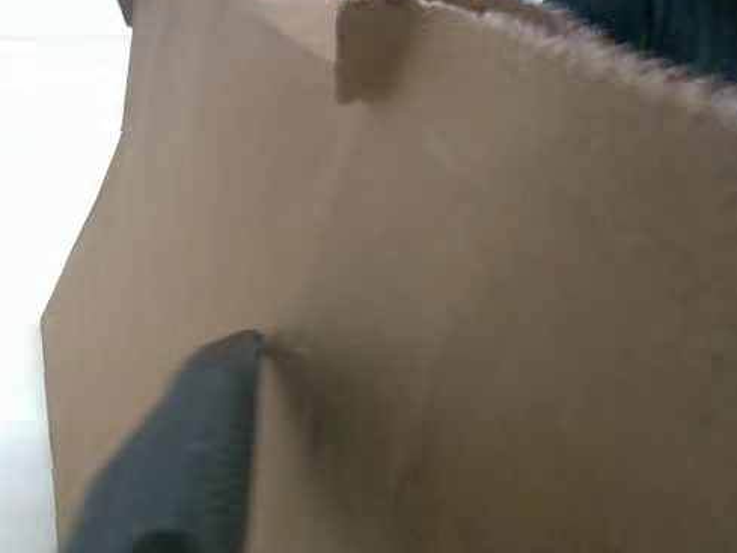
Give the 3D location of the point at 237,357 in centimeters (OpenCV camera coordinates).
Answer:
(-1.9, 1.2, 8.3)

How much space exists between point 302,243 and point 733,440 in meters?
0.061

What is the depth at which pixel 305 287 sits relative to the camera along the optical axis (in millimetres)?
92

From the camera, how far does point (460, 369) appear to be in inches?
2.64

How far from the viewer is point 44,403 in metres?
0.219

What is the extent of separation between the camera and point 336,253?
8.6 centimetres

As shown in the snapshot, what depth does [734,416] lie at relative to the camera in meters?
0.064

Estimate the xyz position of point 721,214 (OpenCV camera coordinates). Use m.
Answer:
(0.039, -0.007, 0.068)

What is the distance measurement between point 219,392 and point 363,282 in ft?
0.079

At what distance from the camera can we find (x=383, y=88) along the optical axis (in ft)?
0.261

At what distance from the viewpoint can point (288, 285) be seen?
0.095 m

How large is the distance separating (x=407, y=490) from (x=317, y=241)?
39mm

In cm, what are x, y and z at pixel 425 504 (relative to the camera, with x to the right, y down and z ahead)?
(0.7, 2.7, 6.9)

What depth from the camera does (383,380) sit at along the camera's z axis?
7.6cm

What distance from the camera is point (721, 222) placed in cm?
6.8

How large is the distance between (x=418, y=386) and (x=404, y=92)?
0.037m

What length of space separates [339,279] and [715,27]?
3.628ft
